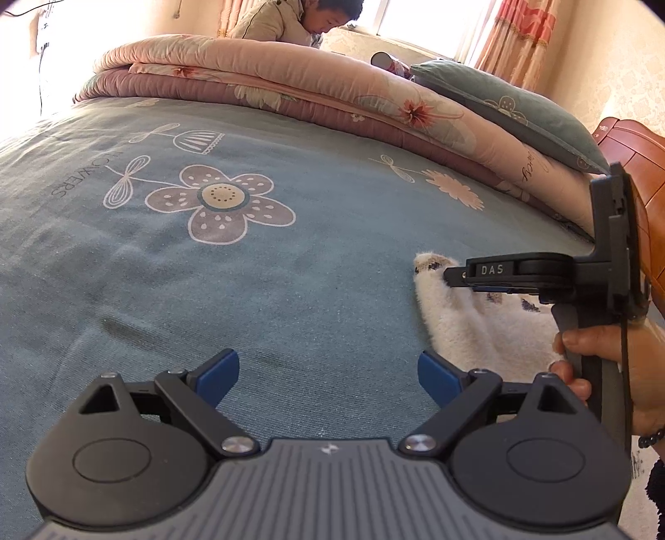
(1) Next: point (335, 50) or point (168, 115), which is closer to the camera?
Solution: Closer: point (168, 115)
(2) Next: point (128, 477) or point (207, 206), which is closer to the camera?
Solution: Closer: point (128, 477)
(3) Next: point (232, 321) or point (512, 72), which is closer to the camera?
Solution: Closer: point (232, 321)
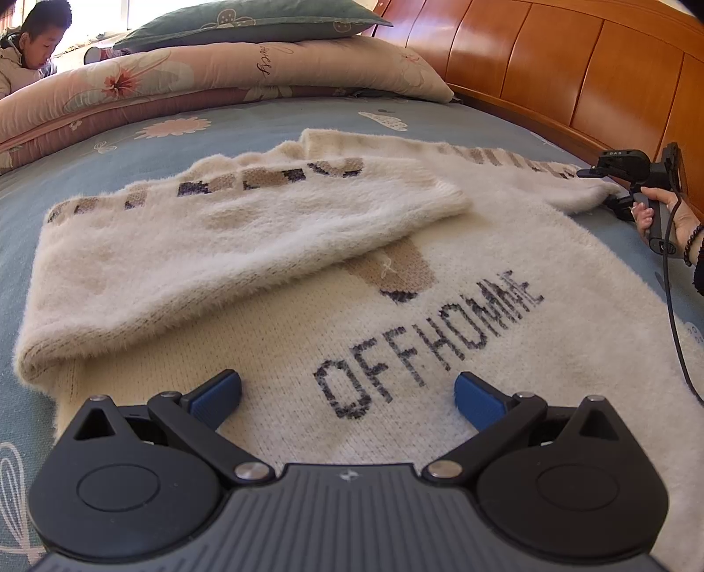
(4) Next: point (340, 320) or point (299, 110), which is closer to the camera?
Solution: Closer: point (340, 320)
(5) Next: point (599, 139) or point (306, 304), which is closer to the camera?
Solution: Closer: point (306, 304)
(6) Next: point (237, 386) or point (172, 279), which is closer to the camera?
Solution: Closer: point (237, 386)
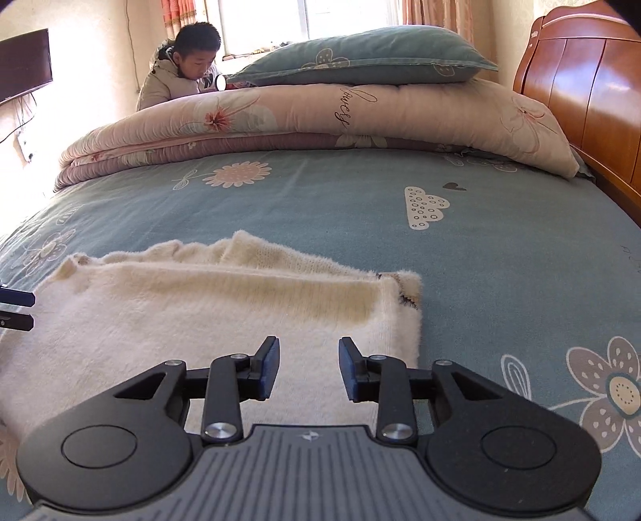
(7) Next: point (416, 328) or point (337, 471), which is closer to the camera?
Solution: Closer: point (337, 471)
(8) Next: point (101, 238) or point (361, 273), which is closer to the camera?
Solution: Closer: point (361, 273)
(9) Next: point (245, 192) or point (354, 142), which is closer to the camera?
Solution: Closer: point (245, 192)
